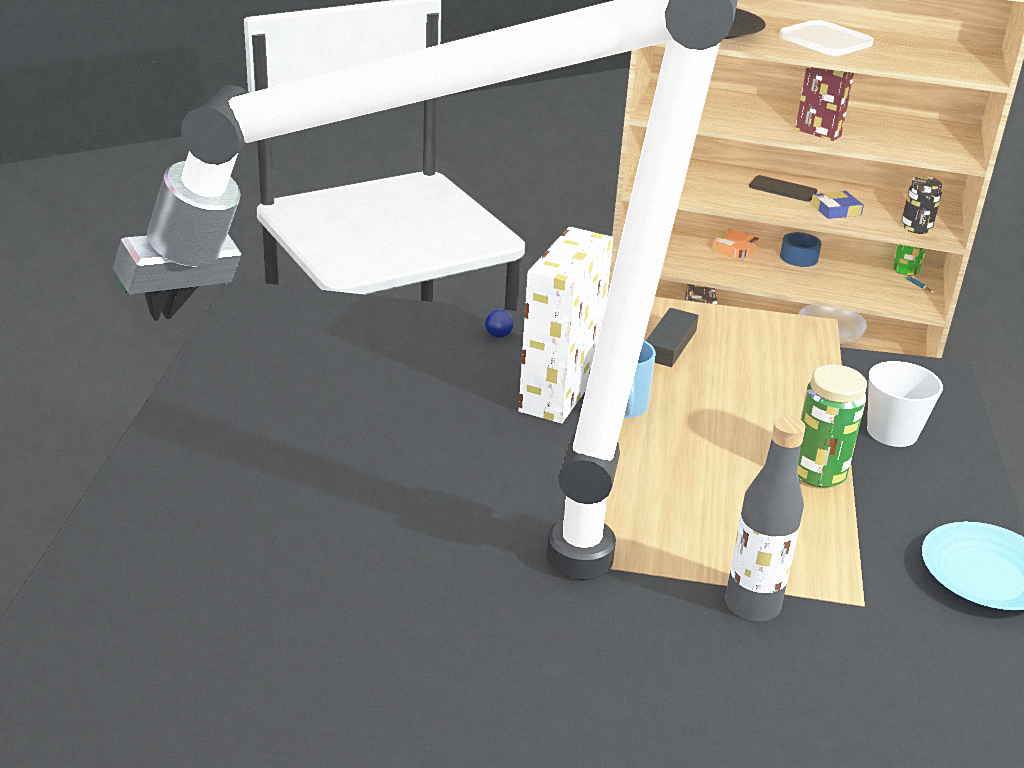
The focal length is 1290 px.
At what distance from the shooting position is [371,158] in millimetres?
4073

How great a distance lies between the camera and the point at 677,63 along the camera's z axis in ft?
3.580

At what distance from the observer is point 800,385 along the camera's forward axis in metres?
1.750

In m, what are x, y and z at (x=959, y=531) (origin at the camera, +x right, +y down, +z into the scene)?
(0.512, 0.169, 1.478)

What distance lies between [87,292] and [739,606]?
237.4cm

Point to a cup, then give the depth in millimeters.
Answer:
(896, 412), 1605 millimeters

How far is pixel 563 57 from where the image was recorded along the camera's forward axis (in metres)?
1.105

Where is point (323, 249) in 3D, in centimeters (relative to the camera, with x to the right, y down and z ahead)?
(-37.2, -26.5, 255.0)

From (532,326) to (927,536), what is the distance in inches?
20.54

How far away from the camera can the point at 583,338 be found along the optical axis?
5.357 ft

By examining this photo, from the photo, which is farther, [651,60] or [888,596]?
[651,60]

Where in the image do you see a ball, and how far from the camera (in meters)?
(499,323), 1.790 meters

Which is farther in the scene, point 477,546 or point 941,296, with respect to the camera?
point 941,296

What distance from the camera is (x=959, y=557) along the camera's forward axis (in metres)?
1.457

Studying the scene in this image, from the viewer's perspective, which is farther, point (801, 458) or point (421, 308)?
point (421, 308)

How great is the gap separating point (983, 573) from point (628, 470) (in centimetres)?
41.8

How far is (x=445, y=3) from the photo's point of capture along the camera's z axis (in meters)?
4.383

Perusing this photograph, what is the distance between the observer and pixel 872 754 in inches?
47.81

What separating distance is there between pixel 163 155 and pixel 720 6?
323.9 centimetres
